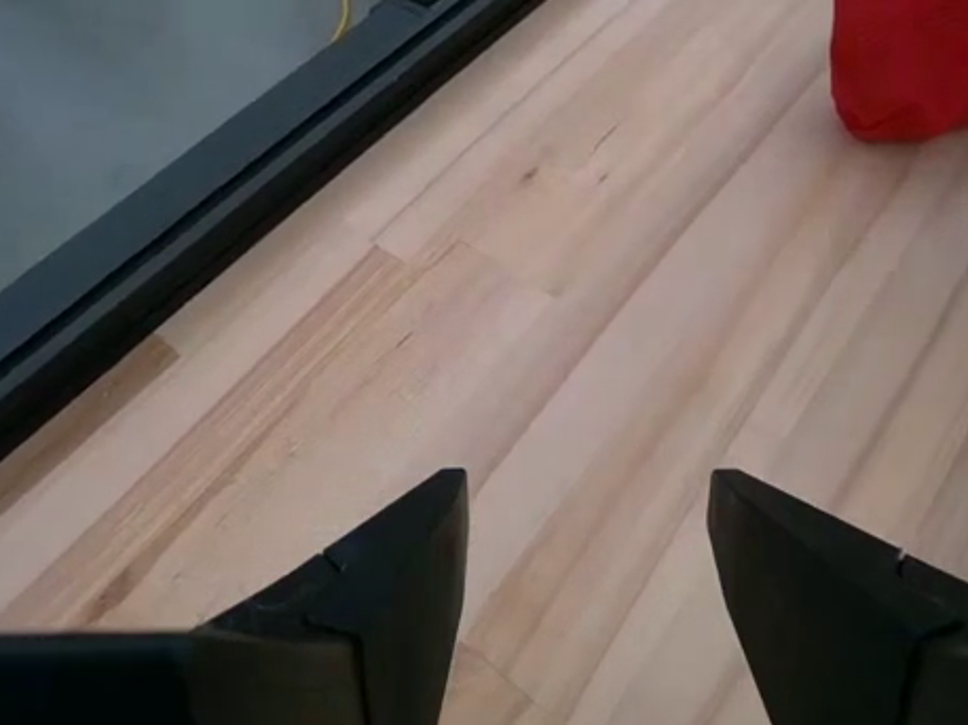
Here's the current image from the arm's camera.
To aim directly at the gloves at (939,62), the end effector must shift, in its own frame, up.
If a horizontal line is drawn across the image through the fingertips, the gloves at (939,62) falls above it.
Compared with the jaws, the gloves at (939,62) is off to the right.
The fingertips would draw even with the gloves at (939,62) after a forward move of 17.6 cm.
